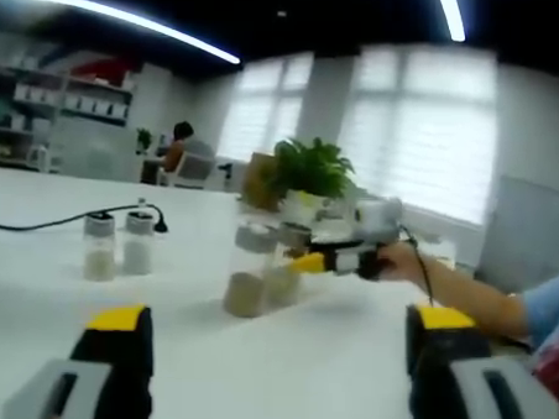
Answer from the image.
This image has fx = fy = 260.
Where along the depth axis is the point at x=145, y=335, counting from the camera?
A. 0.1 metres
B. 0.2 metres

A. 0.1 metres

What depth would a depth sensor at the camera report for the point at x=400, y=125?
A. 2.4 metres
B. 1.2 metres
C. 3.4 metres
D. 1.6 metres

A. 2.4 metres

Please compare the point at x=290, y=252 and the point at x=361, y=173 and say which is nearer to the camera.
A. the point at x=361, y=173
B. the point at x=290, y=252

B. the point at x=290, y=252

Is the distance from the camera to the point at x=449, y=344 greater than the distance to the point at x=288, y=110?
A. Yes
B. No

B. No

What's the z-distance of the point at x=424, y=241 from the camera?
A. 0.9 metres
B. 1.3 metres
C. 2.0 metres
D. 3.1 metres

B. 1.3 metres

I'd like to know the distance between the point at x=145, y=335 and the point at x=361, y=173.
A. 1.3 metres
B. 2.8 metres
C. 11.7 metres
D. 5.7 metres

B. 2.8 metres

